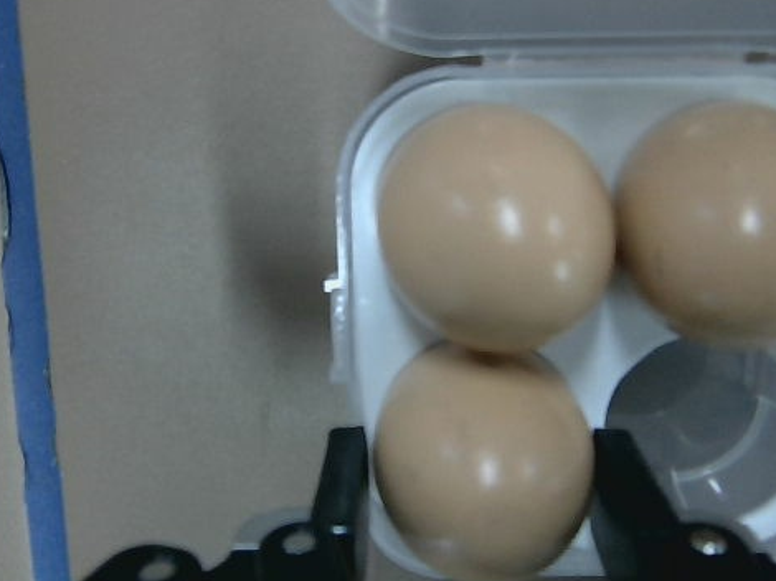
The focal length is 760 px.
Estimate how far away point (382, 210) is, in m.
0.131
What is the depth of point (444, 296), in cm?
12.2
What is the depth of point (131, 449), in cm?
19.5
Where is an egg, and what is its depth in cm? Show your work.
Location: (484, 461)
Edges: (374, 452), (591, 483)
Span in the image = √((591 − 374)² + (483 − 452)²) = 219 px
Physical span ≈ 3.9 cm
Distance from the camera = focal length × physical span / span in the image = 760 × 3.9 / 219 = 13.5 cm
